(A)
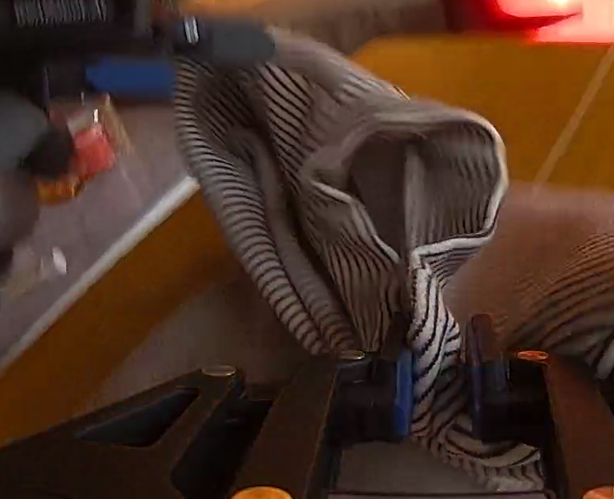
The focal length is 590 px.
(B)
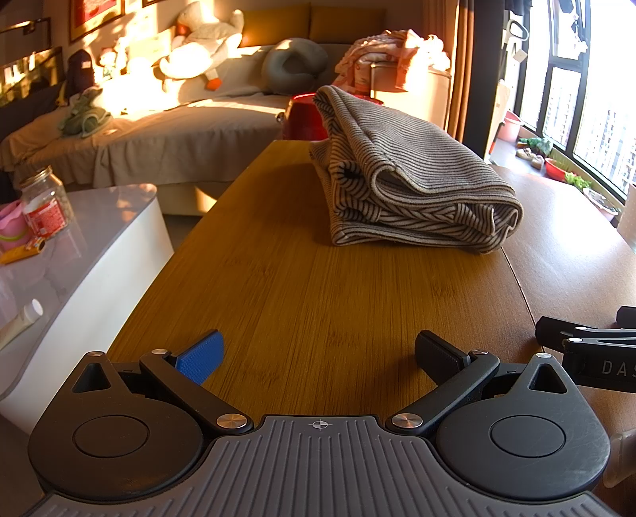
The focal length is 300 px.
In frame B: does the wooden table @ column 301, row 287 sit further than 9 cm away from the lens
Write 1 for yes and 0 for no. 1
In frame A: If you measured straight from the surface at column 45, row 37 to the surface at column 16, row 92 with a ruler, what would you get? about 3.6 cm
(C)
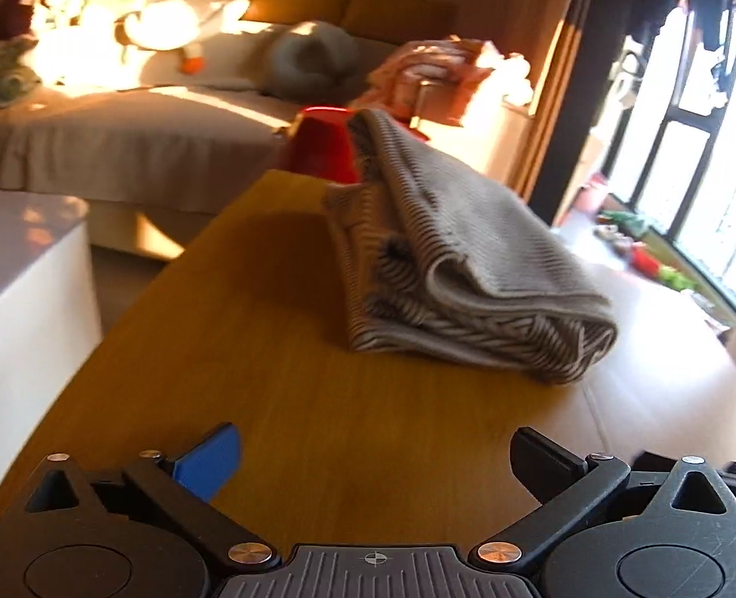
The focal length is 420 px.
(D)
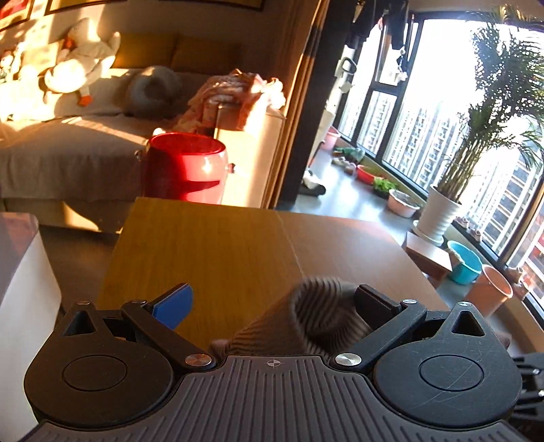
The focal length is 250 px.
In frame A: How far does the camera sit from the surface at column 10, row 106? about 20.9 cm
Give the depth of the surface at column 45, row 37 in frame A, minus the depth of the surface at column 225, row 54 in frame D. -109.5 cm
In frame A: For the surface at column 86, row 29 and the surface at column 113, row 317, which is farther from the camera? the surface at column 113, row 317
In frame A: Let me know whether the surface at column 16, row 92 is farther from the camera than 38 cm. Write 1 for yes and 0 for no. 0
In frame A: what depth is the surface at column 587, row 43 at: about 44.9 cm
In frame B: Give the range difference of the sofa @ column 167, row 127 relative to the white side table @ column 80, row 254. about 53.8 cm
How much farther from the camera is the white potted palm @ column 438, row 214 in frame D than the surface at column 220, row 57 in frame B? 42.3 cm
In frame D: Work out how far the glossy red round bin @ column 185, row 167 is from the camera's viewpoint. about 57.6 cm
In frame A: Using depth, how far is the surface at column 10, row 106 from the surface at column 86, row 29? about 5.3 cm
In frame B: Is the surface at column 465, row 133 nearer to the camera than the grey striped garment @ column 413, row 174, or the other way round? the grey striped garment @ column 413, row 174
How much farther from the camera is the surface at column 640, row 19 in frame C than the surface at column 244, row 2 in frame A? 57.4 cm
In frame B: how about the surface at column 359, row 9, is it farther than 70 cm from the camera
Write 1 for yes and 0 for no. 1
